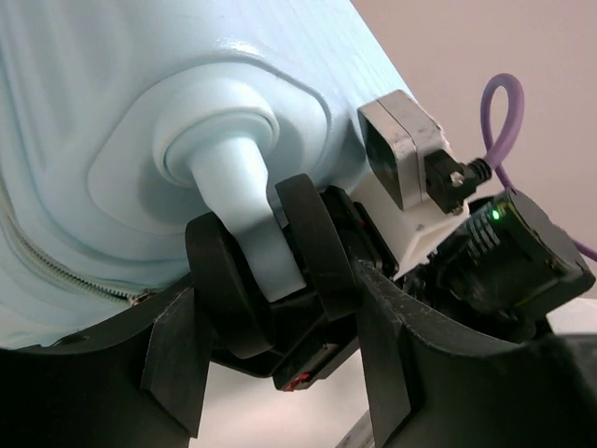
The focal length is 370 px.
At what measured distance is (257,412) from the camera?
351 mm

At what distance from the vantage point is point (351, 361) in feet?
1.602

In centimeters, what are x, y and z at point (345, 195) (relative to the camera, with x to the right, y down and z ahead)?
(2.3, -1.8, 19.1)

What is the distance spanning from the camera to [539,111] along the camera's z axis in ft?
1.945

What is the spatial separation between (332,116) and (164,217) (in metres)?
0.087

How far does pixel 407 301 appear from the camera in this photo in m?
0.099

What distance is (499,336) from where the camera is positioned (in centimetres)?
23.1

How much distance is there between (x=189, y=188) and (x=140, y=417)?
0.307 feet

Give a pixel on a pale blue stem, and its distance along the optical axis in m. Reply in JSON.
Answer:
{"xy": [244, 205], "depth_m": 0.128}

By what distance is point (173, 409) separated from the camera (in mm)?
91

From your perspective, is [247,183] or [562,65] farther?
[562,65]

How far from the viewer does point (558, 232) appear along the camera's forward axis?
0.202 meters

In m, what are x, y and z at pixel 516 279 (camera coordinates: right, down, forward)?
(0.115, 0.027, 0.193)

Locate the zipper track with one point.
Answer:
(65, 271)

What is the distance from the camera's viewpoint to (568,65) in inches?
22.25

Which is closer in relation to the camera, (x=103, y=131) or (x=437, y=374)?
(x=437, y=374)

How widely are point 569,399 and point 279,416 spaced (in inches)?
14.84

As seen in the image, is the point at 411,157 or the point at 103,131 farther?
the point at 411,157

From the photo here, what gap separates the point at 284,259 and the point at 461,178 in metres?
0.079
